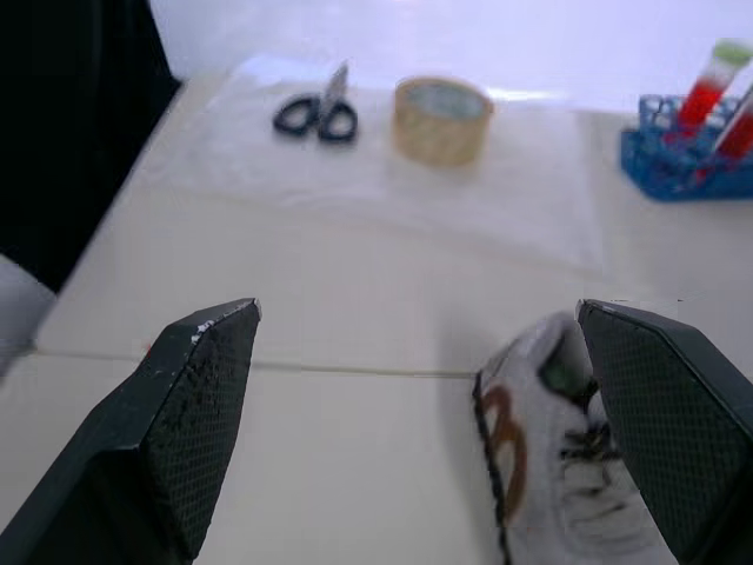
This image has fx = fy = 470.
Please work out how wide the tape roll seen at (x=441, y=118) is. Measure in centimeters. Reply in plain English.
A gripper closing on the tape roll seen at (x=441, y=118) needs an opening of about 8.6 centimeters.
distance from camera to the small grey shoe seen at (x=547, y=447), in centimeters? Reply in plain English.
The distance from the camera to the small grey shoe seen at (x=547, y=447) is 20.1 centimeters.
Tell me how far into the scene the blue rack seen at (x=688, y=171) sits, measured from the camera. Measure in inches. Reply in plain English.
The camera sees the blue rack seen at (x=688, y=171) at a depth of 16.5 inches.
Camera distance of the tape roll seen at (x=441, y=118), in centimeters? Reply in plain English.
The estimated depth of the tape roll seen at (x=441, y=118) from the camera is 40.3 centimeters.
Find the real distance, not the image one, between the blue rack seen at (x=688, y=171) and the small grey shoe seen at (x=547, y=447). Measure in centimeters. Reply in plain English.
The real-world distance between the blue rack seen at (x=688, y=171) and the small grey shoe seen at (x=547, y=447) is approximately 34.9 centimeters.
